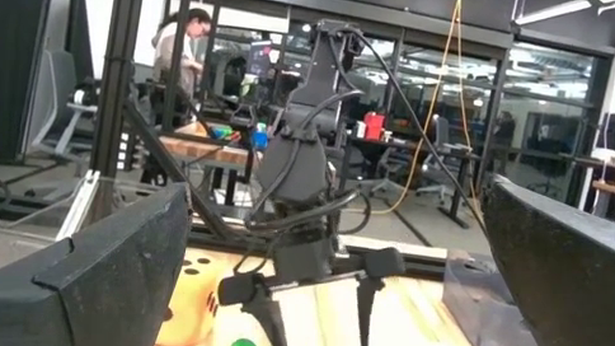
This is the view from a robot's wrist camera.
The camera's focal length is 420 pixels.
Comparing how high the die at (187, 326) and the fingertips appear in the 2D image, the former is lower.
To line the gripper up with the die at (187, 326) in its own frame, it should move 13.0 centimeters to the left and 27.5 centimeters down.
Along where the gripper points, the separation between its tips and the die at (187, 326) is 22.8 centimeters.
